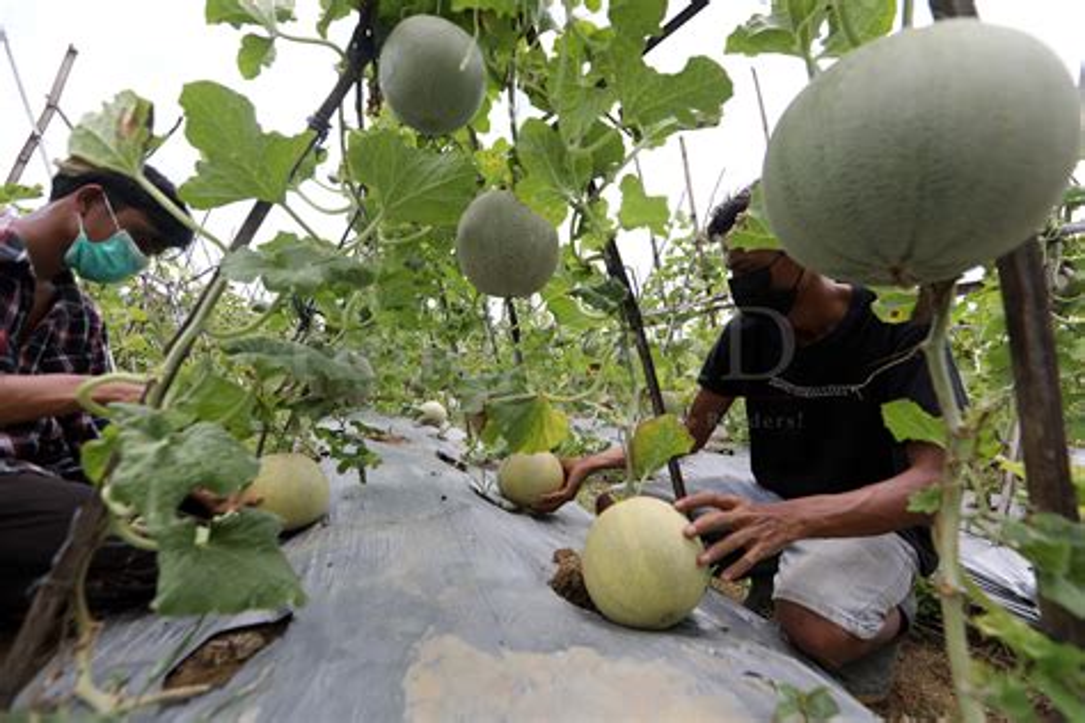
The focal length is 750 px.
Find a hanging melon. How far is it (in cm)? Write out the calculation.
Pixel: (431, 74)
Endpoints: (408, 19), (454, 129)
Apparent size = √((454 - 408)² + (129 - 19)²) = 119 px
Actual size ≈ 13.3 cm
Depth = focal length · actual size / apparent size = 750 · 13.3 / 119 = 83.8 cm
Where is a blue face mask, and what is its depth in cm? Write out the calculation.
Pixel: (106, 255)
Endpoints: (65, 255), (145, 257)
Apparent size = √((145 - 65)² + (257 - 255)²) = 80 px
Actual size ≈ 13.1 cm
Depth = focal length · actual size / apparent size = 750 · 13.1 / 80 = 122.8 cm
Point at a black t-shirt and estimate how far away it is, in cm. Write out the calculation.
Pixel: (825, 401)
Endpoints: (724, 330), (935, 554)
Apparent size = √((935 - 724)² + (554 - 330)²) = 308 px
Actual size ≈ 56.9 cm
Depth = focal length · actual size / apparent size = 750 · 56.9 / 308 = 138.6 cm
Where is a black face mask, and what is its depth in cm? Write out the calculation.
Pixel: (763, 291)
Endpoints: (729, 284), (797, 296)
Apparent size = √((797 - 729)² + (296 - 284)²) = 69 px
Actual size ≈ 12.2 cm
Depth = focal length · actual size / apparent size = 750 · 12.2 / 69 = 132.6 cm
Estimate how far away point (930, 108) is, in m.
0.518
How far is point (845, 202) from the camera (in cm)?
54.7
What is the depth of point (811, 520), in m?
1.022
